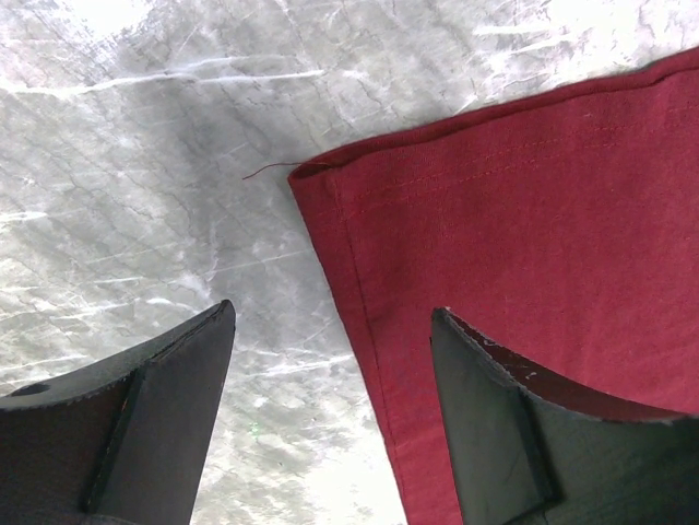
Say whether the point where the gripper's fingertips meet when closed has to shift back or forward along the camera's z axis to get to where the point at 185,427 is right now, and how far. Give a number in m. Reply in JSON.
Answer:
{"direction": "back", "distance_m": 0.043}

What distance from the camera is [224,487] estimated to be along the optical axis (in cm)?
25.4

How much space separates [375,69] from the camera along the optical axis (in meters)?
0.130

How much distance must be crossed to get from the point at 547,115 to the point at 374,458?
217 mm

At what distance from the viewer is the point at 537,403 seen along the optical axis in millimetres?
69

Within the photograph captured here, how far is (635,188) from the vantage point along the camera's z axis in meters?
0.176

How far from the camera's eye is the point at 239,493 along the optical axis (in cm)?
26.1

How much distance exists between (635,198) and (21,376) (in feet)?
0.875

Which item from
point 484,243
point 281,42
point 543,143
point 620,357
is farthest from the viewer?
point 620,357

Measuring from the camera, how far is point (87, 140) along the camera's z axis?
0.413 ft

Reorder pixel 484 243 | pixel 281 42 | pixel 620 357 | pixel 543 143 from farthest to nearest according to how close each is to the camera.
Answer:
1. pixel 620 357
2. pixel 484 243
3. pixel 543 143
4. pixel 281 42

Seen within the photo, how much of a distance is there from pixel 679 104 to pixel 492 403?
14.5 centimetres

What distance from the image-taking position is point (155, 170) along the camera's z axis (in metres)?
0.135

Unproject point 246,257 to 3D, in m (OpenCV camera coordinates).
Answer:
(-0.038, -0.003, 0.161)

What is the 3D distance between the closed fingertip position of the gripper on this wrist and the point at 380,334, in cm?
5.4

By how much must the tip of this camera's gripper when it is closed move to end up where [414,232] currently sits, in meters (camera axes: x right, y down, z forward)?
(0.032, -0.030, 0.017)

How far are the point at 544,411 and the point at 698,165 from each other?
0.570ft

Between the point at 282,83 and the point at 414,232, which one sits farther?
the point at 414,232

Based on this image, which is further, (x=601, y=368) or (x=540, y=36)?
(x=601, y=368)

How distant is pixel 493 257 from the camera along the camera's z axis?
0.600 feet

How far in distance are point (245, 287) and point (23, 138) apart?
0.084 metres

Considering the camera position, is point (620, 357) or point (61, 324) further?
point (620, 357)

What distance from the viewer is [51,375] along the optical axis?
17.7cm

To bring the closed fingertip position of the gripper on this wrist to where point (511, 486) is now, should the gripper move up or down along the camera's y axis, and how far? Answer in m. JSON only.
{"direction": "down", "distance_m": 0.022}

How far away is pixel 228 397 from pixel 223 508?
11.1 cm

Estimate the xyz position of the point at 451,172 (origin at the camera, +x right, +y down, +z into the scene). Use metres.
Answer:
(0.037, -0.033, 0.153)

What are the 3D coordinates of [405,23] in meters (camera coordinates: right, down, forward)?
(0.017, -0.071, 0.124)
